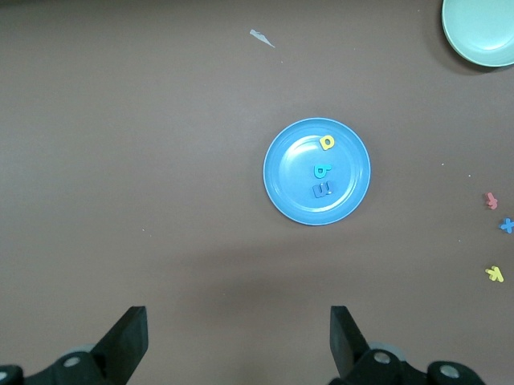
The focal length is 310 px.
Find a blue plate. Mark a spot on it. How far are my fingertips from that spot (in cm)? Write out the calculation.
Where the fingertips would meet: at (239, 313), depth ~ 16.4 cm
Blue plate: at (316, 160), depth ~ 58.2 cm
Ahead = object depth - fingertip depth = 58.2 - 16.4 = 41.8 cm
Right of the fingertips ~ 11.7 cm
Down from the fingertips ~ -12.8 cm
Distance = sqrt(ahead**2 + right**2 + down**2) = sqrt(41.8**2 + 11.7**2 + (-12.8)**2) = 45.3 cm
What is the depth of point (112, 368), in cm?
11.5
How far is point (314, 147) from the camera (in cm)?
58.0
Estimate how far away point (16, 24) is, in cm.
57.1
